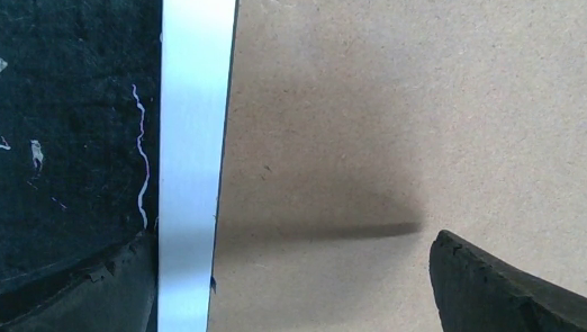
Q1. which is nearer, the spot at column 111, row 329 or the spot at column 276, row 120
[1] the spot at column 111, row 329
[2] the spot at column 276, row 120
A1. [1] the spot at column 111, row 329

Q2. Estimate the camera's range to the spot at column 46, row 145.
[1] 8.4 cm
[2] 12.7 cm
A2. [2] 12.7 cm

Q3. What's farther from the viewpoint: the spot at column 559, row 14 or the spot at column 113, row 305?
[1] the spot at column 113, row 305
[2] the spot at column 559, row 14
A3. [2] the spot at column 559, row 14

